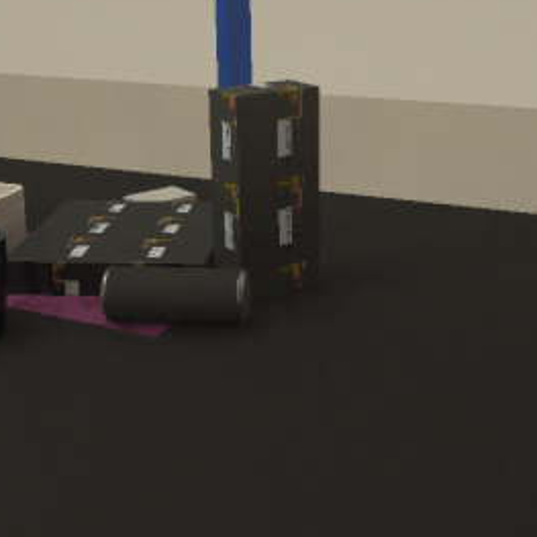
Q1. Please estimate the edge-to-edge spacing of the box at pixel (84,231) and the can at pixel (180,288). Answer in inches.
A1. 1.3 inches

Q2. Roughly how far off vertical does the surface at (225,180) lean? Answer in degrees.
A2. 0°

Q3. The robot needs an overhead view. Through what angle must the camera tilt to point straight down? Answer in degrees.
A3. 71°

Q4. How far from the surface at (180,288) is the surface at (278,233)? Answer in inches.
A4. 5.1 inches

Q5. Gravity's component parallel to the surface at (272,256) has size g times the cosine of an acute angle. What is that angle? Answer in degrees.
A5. 0°

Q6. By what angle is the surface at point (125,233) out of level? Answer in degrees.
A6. 0°

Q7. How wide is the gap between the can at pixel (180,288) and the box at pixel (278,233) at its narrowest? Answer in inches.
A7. 0.8 inches

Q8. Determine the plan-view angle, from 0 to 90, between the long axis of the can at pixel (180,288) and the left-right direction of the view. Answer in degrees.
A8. 7°

